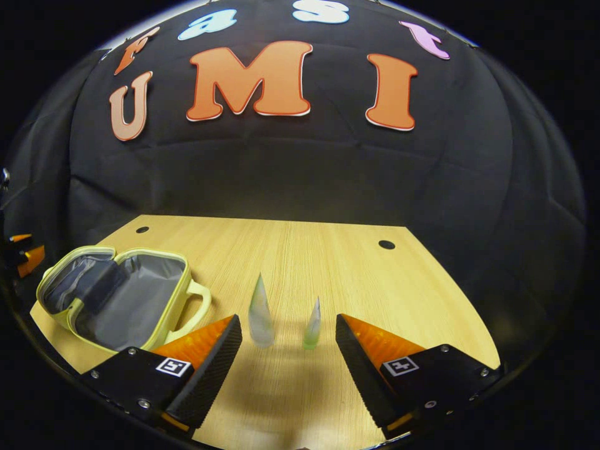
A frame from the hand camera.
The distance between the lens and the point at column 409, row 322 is 0.304 m.
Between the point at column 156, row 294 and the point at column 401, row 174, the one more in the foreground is the point at column 156, row 294.
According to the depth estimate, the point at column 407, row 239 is 0.592 m from the camera.
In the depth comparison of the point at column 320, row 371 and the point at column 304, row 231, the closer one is the point at column 320, row 371.
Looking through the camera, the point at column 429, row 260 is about 0.486 m away.
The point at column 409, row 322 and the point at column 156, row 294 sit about 0.512 m from each other.
